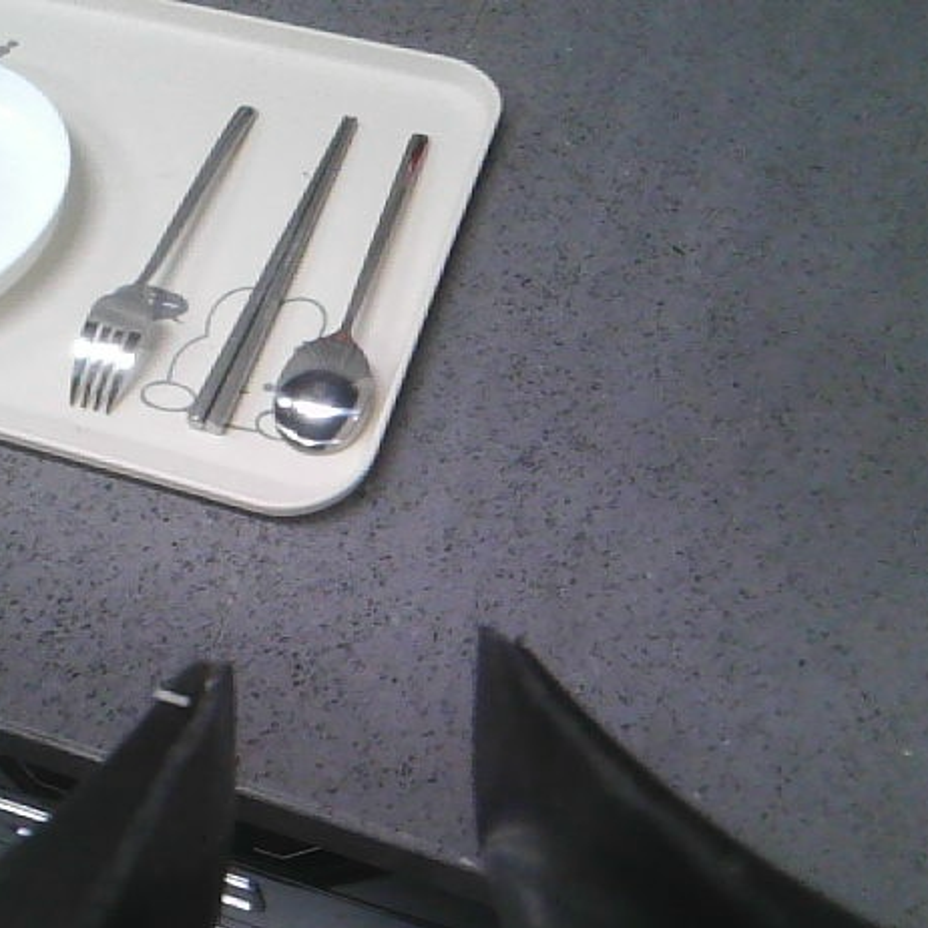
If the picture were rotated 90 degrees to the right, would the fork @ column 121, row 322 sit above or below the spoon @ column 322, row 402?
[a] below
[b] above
b
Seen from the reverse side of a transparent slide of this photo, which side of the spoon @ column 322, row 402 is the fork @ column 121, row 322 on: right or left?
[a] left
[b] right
b
